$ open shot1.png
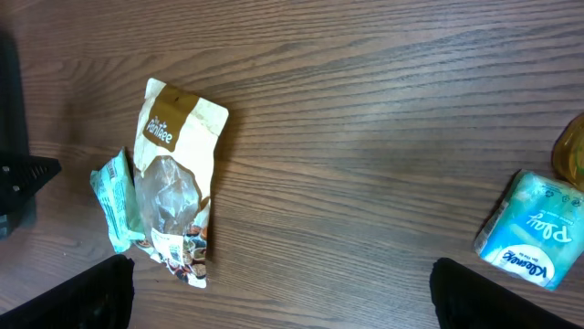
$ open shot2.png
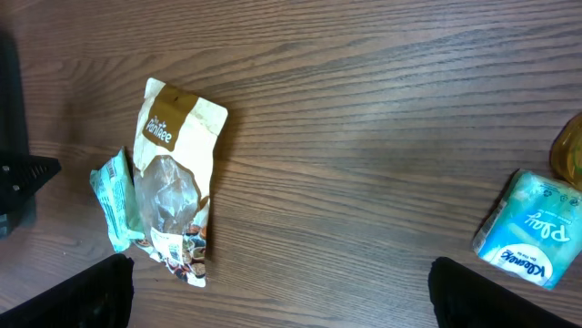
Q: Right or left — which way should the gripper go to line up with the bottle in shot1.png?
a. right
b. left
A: a.
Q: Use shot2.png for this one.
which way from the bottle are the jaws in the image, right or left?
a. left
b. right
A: a.
